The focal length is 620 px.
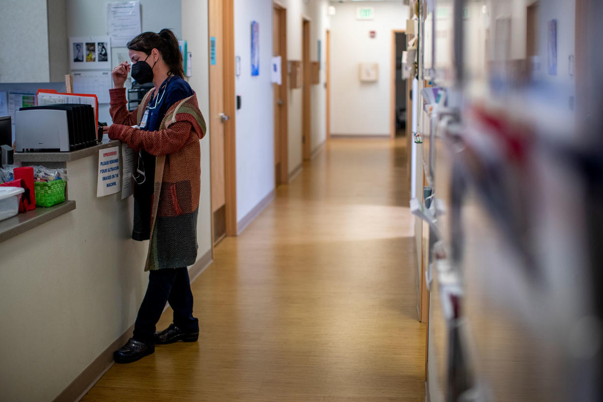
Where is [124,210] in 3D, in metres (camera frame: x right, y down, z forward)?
(-0.91, 0.05, 3.18)

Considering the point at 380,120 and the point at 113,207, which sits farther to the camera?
the point at 380,120

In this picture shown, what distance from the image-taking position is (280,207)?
6.94m

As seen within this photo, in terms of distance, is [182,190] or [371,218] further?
[371,218]

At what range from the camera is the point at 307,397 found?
271 centimetres

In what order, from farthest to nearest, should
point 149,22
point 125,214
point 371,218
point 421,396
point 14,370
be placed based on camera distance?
point 371,218, point 149,22, point 125,214, point 421,396, point 14,370

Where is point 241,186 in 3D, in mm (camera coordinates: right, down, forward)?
(-571, -136, 5906)

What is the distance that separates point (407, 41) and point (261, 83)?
5.83 feet

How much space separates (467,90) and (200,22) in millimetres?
3785

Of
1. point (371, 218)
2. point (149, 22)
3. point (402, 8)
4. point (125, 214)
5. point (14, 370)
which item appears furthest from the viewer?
point (402, 8)

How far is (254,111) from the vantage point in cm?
646

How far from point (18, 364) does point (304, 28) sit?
8.94 meters

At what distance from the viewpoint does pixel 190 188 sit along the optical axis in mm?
3012

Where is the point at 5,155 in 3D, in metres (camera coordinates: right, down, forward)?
(-1.27, -0.20, 2.67)

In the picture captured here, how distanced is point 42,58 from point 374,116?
1094cm

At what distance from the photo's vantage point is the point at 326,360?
309 centimetres

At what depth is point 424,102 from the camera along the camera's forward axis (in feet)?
8.05

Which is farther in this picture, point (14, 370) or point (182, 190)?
point (182, 190)

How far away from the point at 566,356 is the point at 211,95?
4.40m

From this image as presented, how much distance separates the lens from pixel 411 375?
291 centimetres

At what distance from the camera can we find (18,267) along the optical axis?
2.25 m

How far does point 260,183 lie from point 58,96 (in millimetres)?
3946

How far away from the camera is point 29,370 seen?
7.57ft
